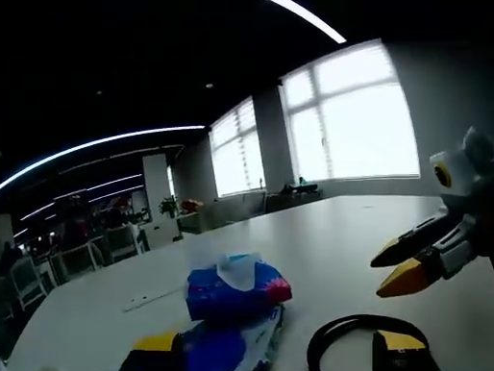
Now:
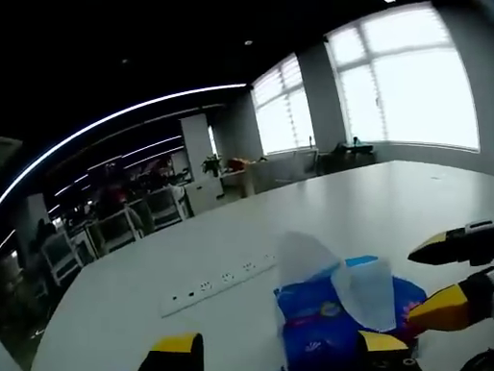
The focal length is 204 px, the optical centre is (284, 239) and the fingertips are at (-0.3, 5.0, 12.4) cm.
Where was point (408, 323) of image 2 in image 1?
[274, 287]
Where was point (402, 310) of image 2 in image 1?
[267, 280]
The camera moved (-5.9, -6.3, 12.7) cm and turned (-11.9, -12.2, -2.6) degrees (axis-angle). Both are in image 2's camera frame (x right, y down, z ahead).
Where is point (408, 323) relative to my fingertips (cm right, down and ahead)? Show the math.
Match in image 1: (274, 287)
Lens distortion: too large to triangulate
Depth by eye ≈ 13.2 cm
Right of the camera ≈ 10.0 cm
Down from the camera ≈ 6.7 cm
Offset = (right, down, depth) - fingertips = (10.0, 6.7, 13.2) - (-0.3, 5.0, 12.4) = (10.3, 1.7, 0.8) cm
Between the fingers? no
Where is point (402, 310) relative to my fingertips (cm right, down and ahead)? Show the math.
Match in image 1: (267, 280)
Lens distortion: too large to triangulate
Depth by eye ≈ 13.9 cm
Right of the camera ≈ 9.6 cm
Down from the camera ≈ 5.8 cm
Offset = (right, down, depth) - fingertips = (9.6, 5.8, 13.9) - (-0.3, 5.0, 12.4) = (9.9, 0.8, 1.5) cm
Between the fingers? no
